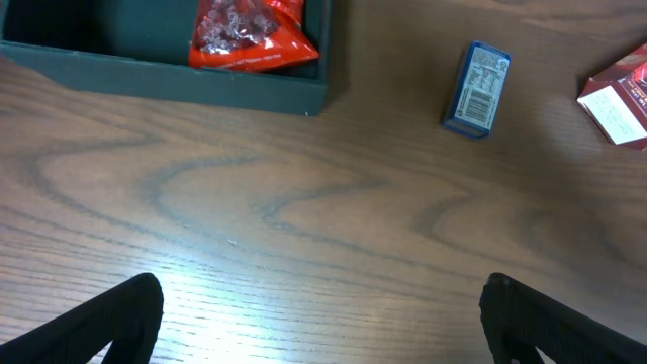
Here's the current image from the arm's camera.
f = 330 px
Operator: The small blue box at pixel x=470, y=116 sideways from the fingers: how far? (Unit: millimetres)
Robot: About 127 millimeters to the right.
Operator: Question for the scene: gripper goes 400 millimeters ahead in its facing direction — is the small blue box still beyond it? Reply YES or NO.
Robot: NO
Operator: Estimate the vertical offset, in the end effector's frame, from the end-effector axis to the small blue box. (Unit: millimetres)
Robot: The small blue box is 5 millimeters up.
